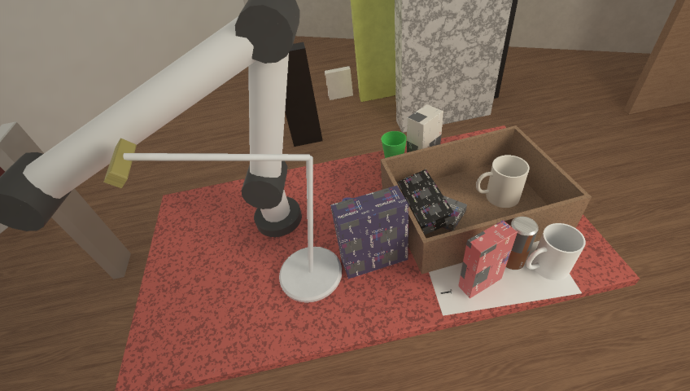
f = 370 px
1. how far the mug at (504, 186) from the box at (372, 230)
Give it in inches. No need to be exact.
15 in
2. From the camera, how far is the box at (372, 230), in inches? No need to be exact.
31 in
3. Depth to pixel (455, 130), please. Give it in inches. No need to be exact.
110 in
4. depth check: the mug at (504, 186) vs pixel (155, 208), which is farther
Pixel (155, 208)
